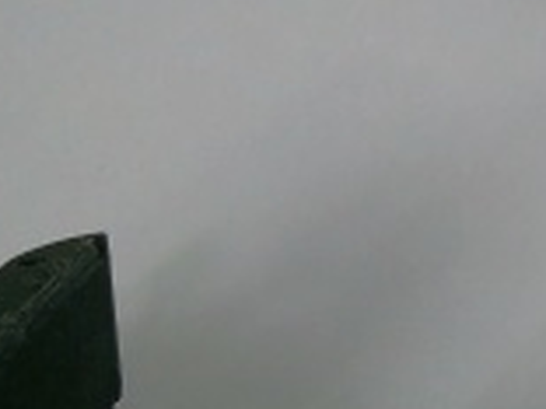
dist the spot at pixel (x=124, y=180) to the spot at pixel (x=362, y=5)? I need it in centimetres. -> roughly 7.0 cm
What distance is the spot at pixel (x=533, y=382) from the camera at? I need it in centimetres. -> roughly 13.5 cm
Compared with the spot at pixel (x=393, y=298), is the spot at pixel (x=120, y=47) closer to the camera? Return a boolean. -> false
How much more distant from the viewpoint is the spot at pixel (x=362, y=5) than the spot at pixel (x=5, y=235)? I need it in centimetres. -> roughly 2.5 cm
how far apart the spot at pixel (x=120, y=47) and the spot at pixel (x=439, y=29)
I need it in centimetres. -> roughly 7.3 cm
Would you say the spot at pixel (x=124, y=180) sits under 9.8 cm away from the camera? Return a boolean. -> false
